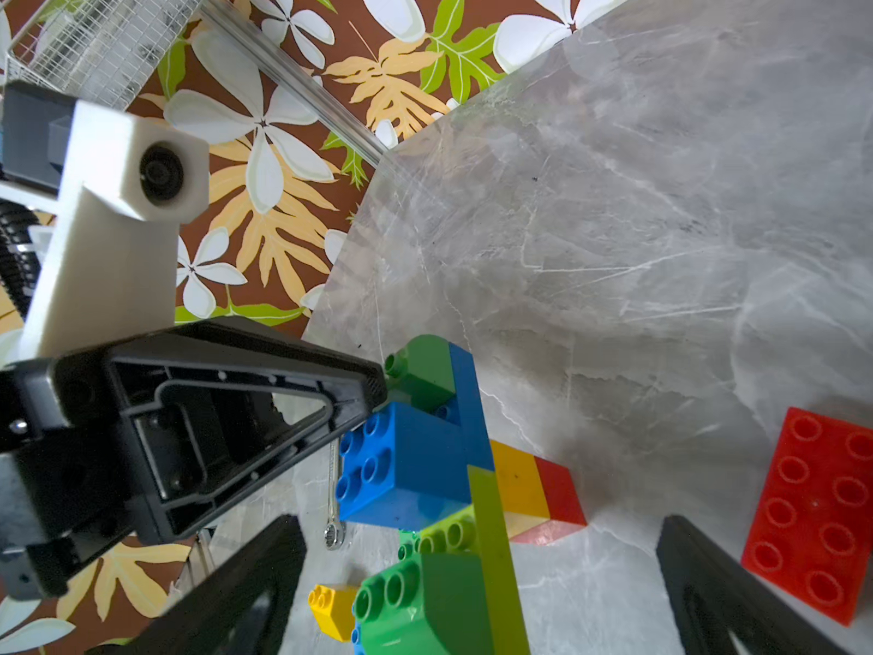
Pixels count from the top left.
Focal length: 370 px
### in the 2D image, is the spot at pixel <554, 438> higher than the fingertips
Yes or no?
Yes.

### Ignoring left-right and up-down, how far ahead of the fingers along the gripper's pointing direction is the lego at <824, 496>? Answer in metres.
0.034 metres.

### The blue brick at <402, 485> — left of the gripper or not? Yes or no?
Yes.

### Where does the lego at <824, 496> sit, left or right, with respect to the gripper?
Right.

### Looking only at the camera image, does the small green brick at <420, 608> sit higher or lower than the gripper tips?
Lower.

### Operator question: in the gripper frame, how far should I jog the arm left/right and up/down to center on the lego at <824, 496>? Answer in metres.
0.127 metres to the right, then 0.026 metres down.

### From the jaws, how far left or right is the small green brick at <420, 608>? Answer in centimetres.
1.7 centimetres to the left.

